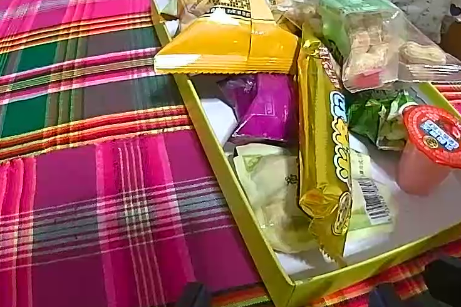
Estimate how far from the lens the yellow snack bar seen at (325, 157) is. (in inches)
6.4in.
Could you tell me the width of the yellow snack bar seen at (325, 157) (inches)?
0.9in.
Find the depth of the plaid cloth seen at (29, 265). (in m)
0.156m.
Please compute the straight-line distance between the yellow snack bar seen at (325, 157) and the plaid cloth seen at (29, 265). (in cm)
15.0cm.
